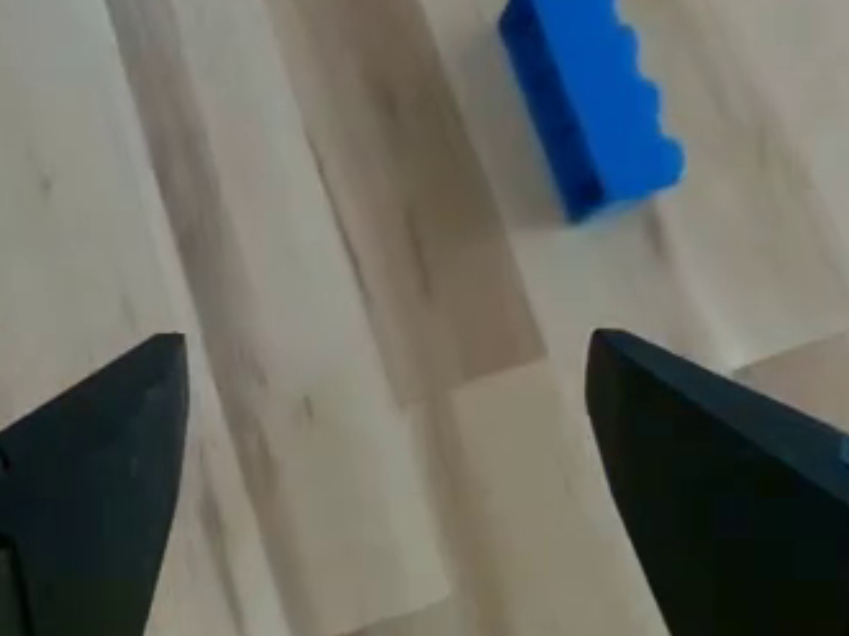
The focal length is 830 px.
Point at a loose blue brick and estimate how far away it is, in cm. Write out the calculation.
Location: (591, 96)
Edges: (526, 106), (639, 64)
Size in pixels = √((639 − 526)² + (106 − 64)²) = 121 px
Physical size ≈ 3.2 cm
Depth = focal length × physical size / size in pixels = 830 × 3.2 / 121 = 22.0 cm
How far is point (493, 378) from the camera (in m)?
0.222
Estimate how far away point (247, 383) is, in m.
0.221
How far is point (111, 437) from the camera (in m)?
0.078
